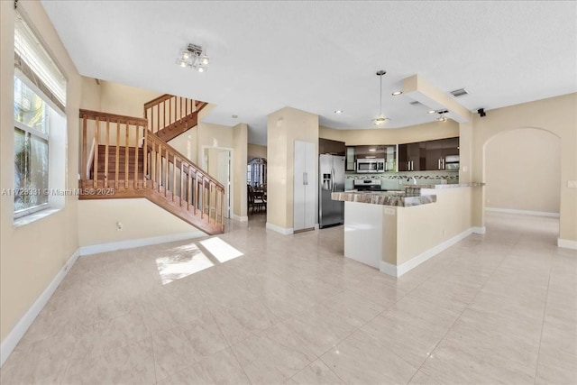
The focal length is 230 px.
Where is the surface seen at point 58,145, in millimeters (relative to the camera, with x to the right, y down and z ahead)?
(-2671, -544, 2703)

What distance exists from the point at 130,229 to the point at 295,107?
151 inches

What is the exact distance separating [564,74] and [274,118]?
4653 millimetres

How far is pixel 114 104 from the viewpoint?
5574mm

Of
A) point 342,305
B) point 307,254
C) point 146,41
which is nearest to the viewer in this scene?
point 342,305

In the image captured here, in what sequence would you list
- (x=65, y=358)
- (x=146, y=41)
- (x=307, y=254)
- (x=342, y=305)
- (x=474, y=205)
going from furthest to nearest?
(x=474, y=205) > (x=307, y=254) > (x=146, y=41) > (x=342, y=305) > (x=65, y=358)

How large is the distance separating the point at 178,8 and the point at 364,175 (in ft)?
20.6

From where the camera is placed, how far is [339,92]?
402cm

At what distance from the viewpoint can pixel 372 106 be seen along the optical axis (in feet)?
15.7

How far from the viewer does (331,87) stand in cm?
384

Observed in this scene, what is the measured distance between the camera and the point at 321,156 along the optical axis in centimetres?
564

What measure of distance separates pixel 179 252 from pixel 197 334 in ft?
7.33

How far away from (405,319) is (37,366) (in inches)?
101

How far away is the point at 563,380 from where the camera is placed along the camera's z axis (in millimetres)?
1351

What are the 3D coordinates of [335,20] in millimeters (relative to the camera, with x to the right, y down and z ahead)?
(453, -1648, 2230)

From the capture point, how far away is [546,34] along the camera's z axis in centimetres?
244

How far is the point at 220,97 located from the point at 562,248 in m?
6.52

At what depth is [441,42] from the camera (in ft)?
8.43

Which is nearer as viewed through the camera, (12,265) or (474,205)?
(12,265)

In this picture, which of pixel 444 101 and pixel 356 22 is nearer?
pixel 356 22

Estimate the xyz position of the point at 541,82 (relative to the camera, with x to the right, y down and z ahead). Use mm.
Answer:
(3882, -1688, 3578)

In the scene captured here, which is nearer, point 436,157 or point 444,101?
point 444,101

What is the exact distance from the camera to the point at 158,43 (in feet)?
8.61
